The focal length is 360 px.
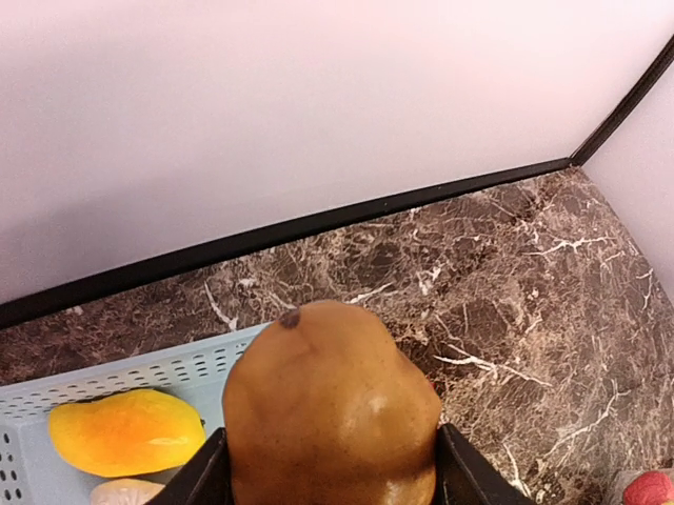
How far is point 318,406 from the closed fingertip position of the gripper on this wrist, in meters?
0.029

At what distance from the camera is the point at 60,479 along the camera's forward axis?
0.192 meters

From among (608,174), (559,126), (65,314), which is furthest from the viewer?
(608,174)

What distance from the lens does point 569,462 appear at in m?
0.306

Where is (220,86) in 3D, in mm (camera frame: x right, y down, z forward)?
(-73, -113, 220)

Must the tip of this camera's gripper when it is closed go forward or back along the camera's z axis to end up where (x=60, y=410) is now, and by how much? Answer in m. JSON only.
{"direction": "forward", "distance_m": 0.097}

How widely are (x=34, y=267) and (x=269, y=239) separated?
0.240 m

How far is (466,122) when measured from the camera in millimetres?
401

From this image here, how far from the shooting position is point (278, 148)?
11.85 inches

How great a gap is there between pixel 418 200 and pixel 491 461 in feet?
1.064

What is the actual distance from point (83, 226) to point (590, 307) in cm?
63.7

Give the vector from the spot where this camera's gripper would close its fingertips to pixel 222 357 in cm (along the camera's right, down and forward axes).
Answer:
(-7.4, 1.7, 14.2)

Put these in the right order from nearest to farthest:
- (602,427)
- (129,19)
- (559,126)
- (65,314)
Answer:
(129,19) < (65,314) < (602,427) < (559,126)

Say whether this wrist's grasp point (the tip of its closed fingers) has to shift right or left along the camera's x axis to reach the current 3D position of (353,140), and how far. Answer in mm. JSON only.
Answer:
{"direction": "right", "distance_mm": 22}

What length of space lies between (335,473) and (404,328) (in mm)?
290

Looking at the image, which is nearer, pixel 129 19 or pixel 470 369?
pixel 129 19

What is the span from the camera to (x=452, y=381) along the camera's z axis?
33.0 cm

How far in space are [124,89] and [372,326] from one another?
205mm

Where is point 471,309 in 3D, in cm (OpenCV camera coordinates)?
(16.1, 6.3, 38.2)

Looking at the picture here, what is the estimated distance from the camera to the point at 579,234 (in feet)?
1.741

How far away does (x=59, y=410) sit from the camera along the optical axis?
0.621 ft

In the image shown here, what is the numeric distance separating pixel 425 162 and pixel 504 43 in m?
0.180

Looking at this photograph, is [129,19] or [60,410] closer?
[129,19]

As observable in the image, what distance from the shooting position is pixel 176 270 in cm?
32.8

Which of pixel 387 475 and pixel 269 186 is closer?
pixel 387 475

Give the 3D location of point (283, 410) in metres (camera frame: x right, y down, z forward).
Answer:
(-0.010, 0.035, 0.074)

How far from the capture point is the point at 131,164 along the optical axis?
0.234m
